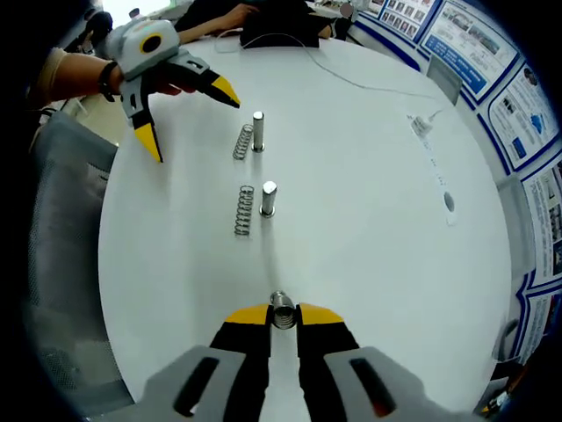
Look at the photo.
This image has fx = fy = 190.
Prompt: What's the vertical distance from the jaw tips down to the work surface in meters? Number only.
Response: 0.055

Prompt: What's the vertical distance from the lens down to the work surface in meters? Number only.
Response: 0.191

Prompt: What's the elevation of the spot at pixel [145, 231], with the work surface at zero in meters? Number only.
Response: 0.000

